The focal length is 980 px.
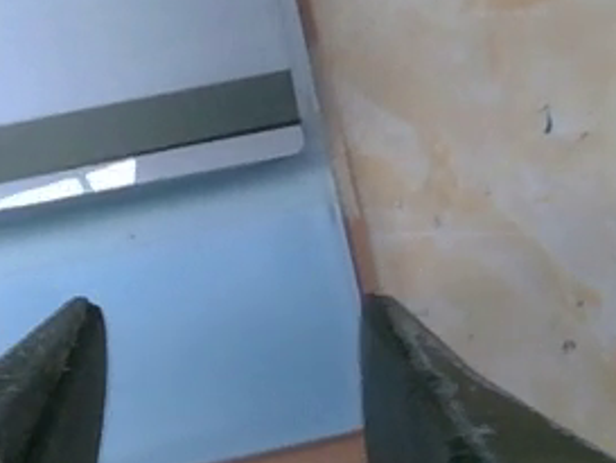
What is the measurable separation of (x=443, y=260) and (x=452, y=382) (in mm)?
127

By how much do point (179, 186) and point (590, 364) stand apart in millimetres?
106

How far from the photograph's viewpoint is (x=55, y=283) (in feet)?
0.73

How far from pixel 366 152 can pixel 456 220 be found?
0.088ft

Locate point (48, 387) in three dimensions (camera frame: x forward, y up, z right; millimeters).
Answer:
(107, -17, -29)

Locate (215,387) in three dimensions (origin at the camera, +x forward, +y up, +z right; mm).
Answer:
(224, -35, -21)

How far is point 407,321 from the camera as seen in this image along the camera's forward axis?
0.14 metres

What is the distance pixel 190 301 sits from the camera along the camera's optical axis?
0.732ft

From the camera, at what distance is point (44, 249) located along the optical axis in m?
0.22

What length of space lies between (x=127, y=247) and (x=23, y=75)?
1.77 inches

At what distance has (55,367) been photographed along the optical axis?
11.3 centimetres

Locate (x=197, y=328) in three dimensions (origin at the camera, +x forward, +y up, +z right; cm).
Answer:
(22.3, -2.2, -2.6)

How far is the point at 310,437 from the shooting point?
22.6 cm

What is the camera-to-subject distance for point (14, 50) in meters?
0.21

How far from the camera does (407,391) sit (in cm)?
11.1

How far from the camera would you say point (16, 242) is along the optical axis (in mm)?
221
